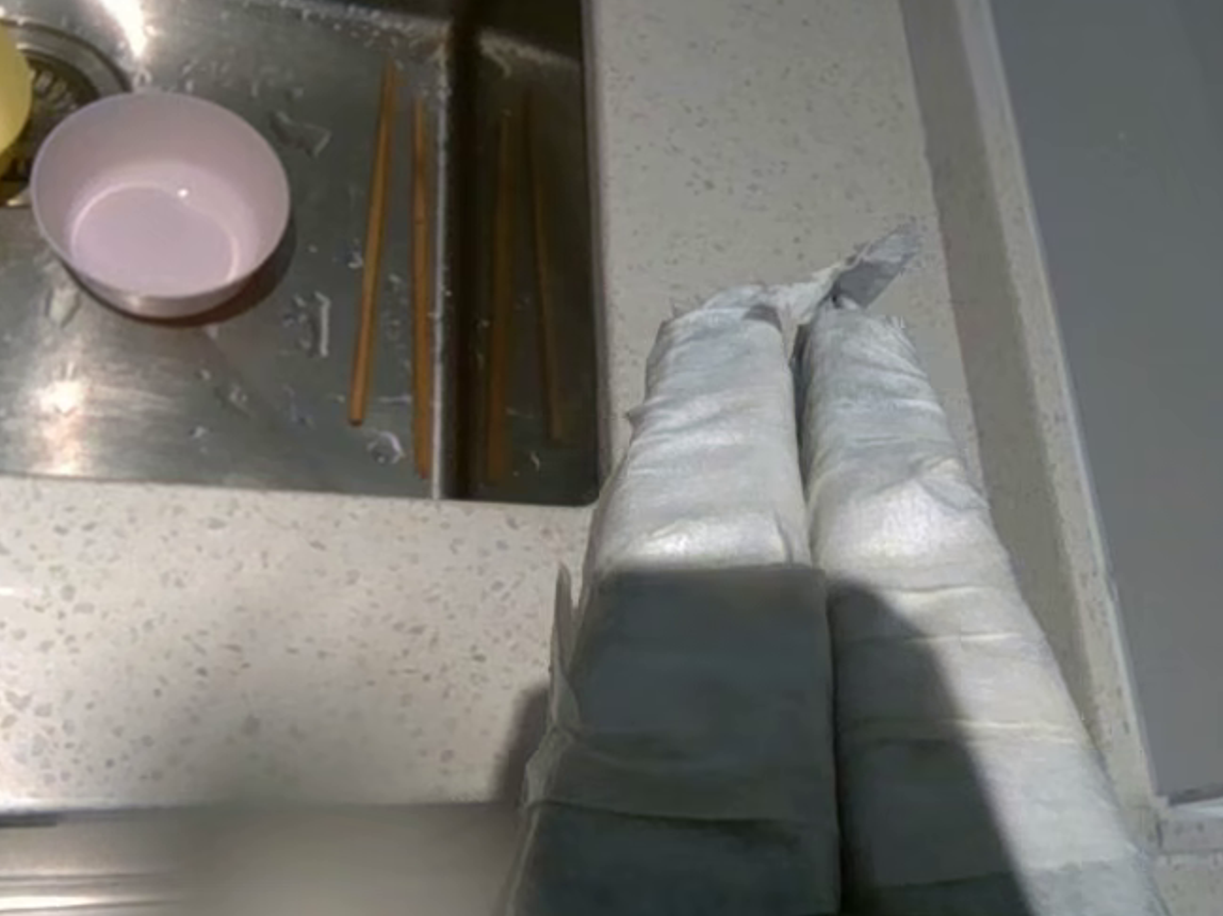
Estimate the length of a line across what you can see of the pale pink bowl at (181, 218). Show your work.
Real span ≈ 11.9 cm
Edge pixels: (76, 113), (244, 281)
Apparent span = √((244 − 76)² + (281 − 113)²) = 238 px
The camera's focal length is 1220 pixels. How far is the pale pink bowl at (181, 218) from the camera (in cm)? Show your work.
Distance from the camera = focal length × real span / apparent span = 1220 × 11.9 / 238 = 61.0 cm
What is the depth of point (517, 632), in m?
0.40
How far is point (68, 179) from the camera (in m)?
0.64
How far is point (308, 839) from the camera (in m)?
0.42
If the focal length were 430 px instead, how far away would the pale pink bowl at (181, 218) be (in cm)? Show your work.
Distance from the camera = focal length × real span / apparent span = 430 × 11.9 / 238 = 21.5 cm
